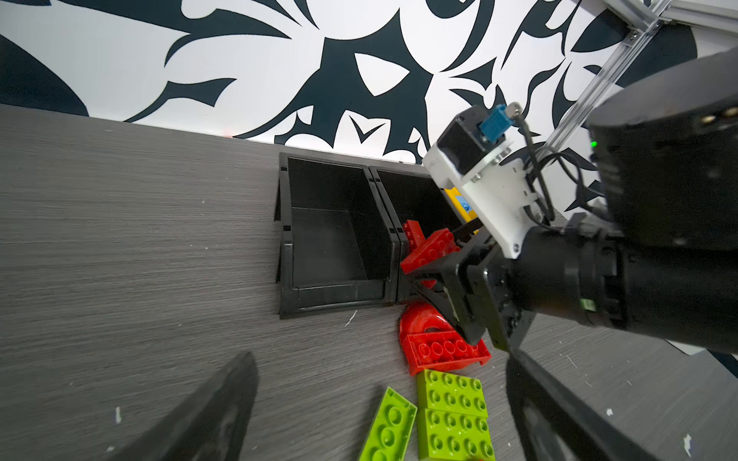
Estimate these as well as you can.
- Q: lateral offset of the lime brick at pixel (385, 445) from the end effector's fingertips. Measure in meters.
- Right by 0.007m
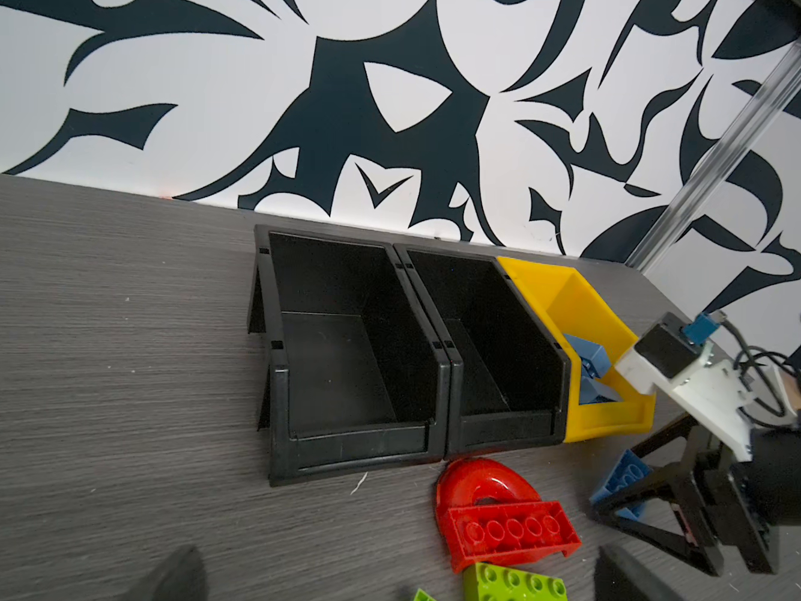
- Q: lateral offset of the blue lego at pixel (618, 479) from the end effector's fingertips. Measure in meters.
- Right by 0.189m
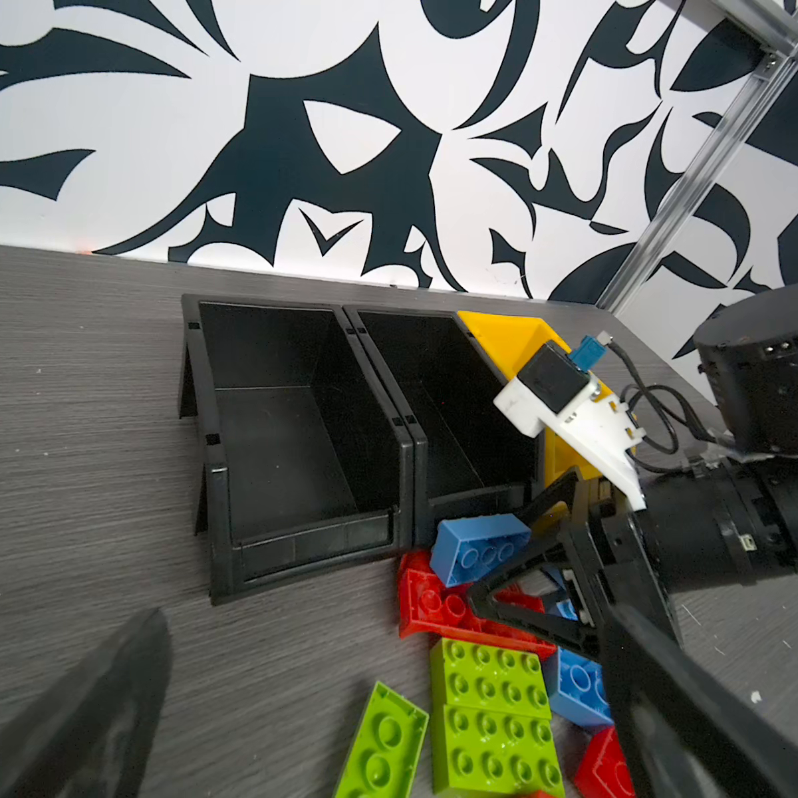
- Q: lateral offset of the blue lego at pixel (477, 544) from the end effector's fingertips. Measure in meters.
- Right by 0.066m
